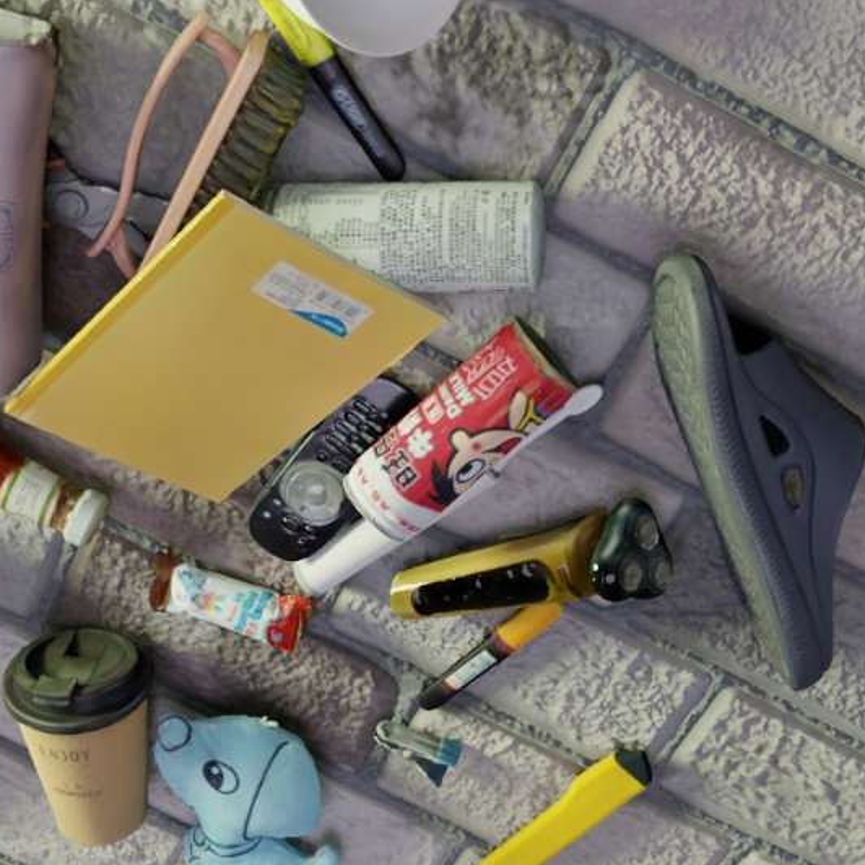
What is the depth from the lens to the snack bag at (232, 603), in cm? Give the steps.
Opposite edges: (154, 577), (304, 627)
Actual size across the view ≈ 9.8 cm
Size in the image = √((304 - 154)² + (627 - 577)²) = 158 px
Focal length ≈ 1490 px
Distance from the camera = focal length × actual size / size in the image = 1490 × 9.8 / 158 = 92.4 cm
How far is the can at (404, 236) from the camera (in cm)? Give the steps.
Opposite edges: (267, 211), (544, 211)
Actual size across the view ≈ 14.5 cm
Size in the image = 544 - 267 = 277 px
Distance from the camera = focal length × actual size / size in the image = 1490 × 14.5 / 277 = 78.0 cm
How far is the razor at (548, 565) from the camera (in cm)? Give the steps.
Opposite edges: (400, 616), (664, 533)
Actual size across the view ≈ 16.1 cm
Size in the image = √((664 - 400)² + (616 - 533)²) = 277 px
Distance from the camera = focal length × actual size / size in the image = 1490 × 16.1 / 277 = 86.6 cm
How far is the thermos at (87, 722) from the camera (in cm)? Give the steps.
Opposite edges: (77, 626), (77, 843)
Actual size across the view ≈ 13.8 cm
Size in the image = 843 - 626 = 217 px
Distance from the camera = focal length × actual size / size in the image = 1490 × 13.8 / 217 = 94.8 cm
